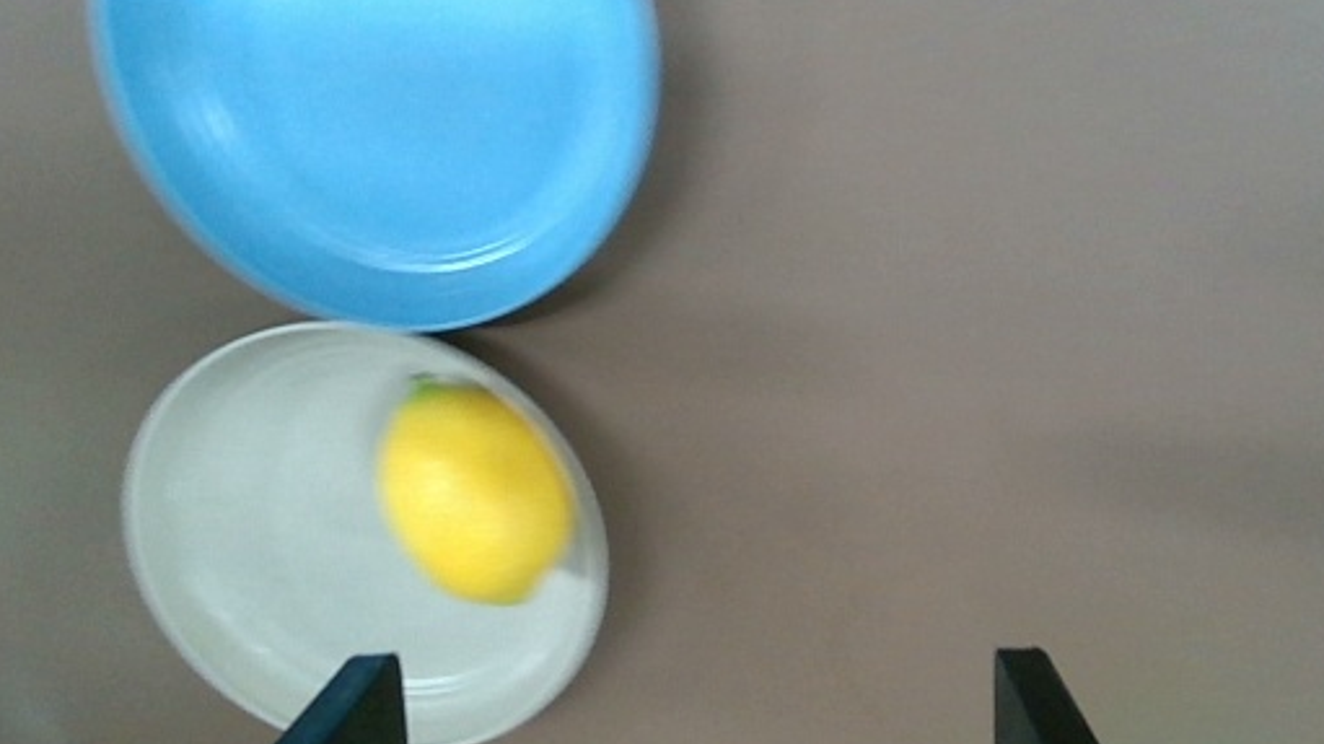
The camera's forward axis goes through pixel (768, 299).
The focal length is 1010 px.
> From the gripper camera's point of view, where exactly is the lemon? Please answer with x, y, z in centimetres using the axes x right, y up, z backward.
[-11.1, -6.8, -37.3]
